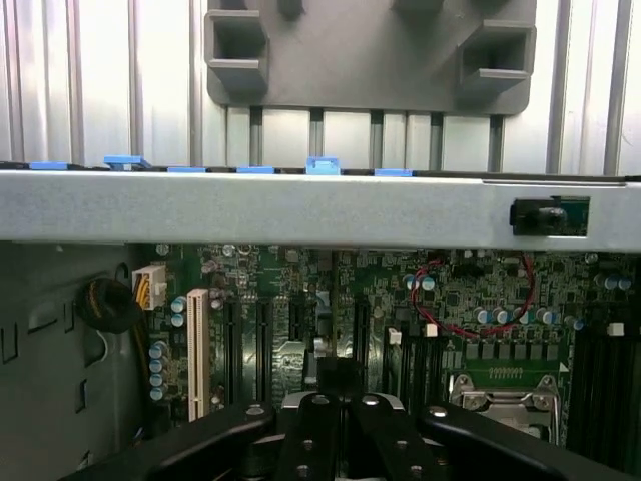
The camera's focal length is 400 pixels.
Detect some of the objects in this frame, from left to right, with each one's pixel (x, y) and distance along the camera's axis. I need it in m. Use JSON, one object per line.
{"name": "black cable bundle", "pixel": [107, 305], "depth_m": 0.192}
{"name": "green computer motherboard", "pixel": [420, 320], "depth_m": 0.248}
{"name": "gray plastic tray", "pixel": [450, 56], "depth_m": 0.250}
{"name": "red wire", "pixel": [527, 263], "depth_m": 0.247}

